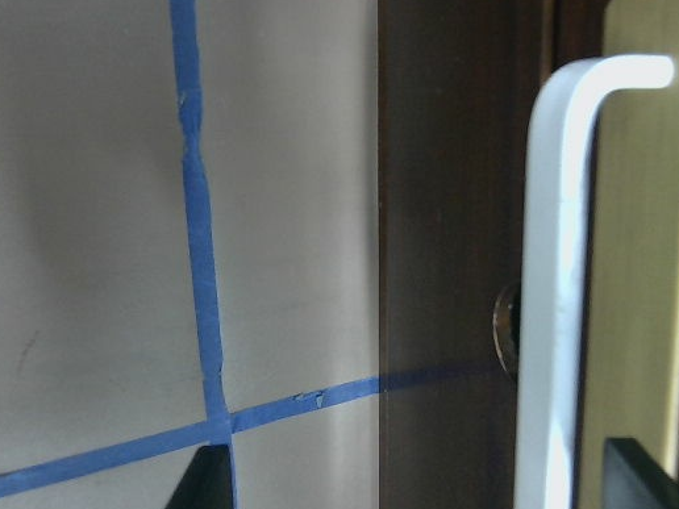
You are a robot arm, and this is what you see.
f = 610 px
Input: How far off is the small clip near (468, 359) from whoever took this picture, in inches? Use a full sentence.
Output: I don't see any small clip in this image.
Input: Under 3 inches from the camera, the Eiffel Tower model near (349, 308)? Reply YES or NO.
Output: I can't spot any Eiffel Tower model.
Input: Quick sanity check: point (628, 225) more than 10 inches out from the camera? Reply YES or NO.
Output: NO
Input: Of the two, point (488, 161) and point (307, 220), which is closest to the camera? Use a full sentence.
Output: Of point (488, 161) and point (307, 220), the camera is closer to point (488, 161).
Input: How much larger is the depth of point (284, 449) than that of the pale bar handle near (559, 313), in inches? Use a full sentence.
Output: The additional distance from the camera to point (284, 449), beyond the pale bar handle near (559, 313), is 5.6 inches.
